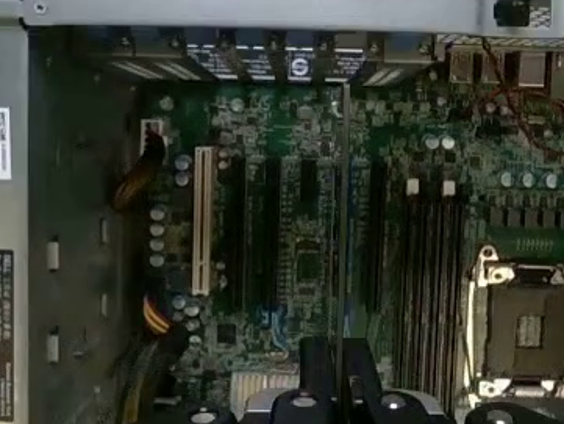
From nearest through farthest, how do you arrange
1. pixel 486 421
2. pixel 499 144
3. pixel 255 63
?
pixel 486 421 → pixel 255 63 → pixel 499 144

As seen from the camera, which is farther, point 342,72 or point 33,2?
point 342,72

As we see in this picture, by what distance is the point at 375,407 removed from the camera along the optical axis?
0.11m

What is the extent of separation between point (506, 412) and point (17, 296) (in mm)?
179

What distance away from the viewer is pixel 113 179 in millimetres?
327

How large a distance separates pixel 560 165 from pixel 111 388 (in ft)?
0.94

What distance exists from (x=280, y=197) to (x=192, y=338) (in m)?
0.10

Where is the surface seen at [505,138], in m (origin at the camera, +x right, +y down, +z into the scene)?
(0.132, -0.044, 0.361)

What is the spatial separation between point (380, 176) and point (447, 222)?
49mm

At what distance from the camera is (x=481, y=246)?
368 millimetres

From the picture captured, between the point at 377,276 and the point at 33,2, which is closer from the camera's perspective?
the point at 33,2

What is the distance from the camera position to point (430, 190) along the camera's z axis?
36.0cm

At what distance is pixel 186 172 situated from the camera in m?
0.36

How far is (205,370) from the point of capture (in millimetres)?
381

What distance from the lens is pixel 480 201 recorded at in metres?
0.36

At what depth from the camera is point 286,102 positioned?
362mm

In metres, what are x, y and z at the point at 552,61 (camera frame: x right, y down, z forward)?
(0.146, -0.081, 0.327)

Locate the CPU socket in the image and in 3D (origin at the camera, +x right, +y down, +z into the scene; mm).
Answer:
(535, 324), at (153, 68, 372)
